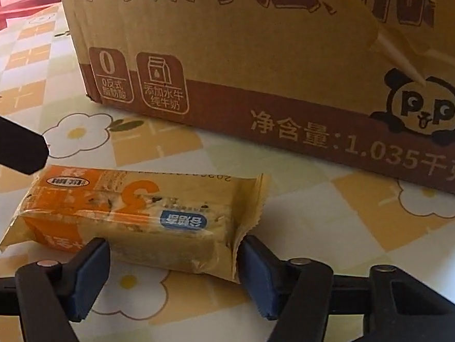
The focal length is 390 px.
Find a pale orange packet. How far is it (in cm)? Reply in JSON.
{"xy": [170, 221], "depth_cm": 13.8}
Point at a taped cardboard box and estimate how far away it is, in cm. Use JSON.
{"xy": [413, 81], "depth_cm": 14.9}
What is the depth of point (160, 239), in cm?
13.7
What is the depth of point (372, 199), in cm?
18.1
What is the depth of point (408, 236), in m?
0.157
